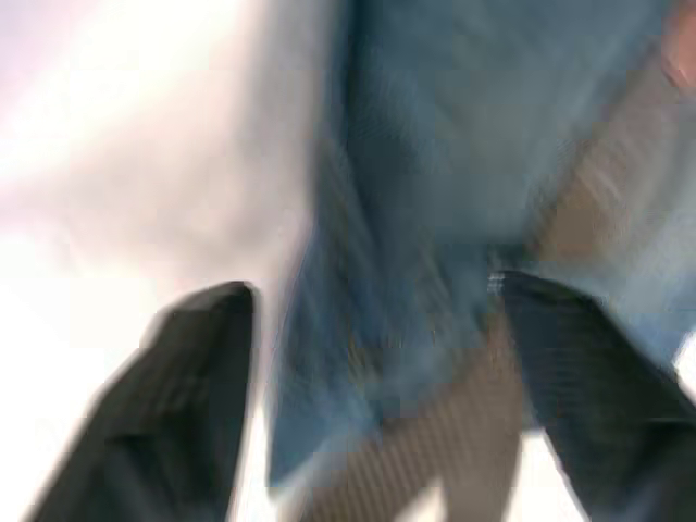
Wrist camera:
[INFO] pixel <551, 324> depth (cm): 8
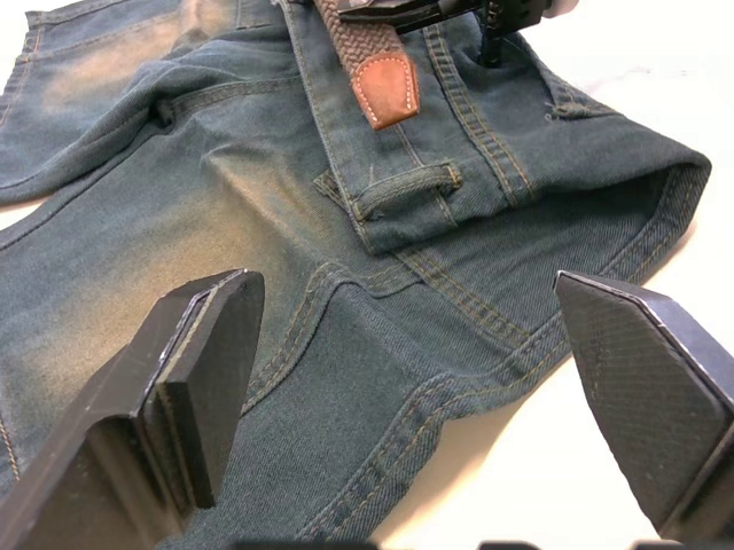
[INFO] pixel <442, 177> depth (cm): 23
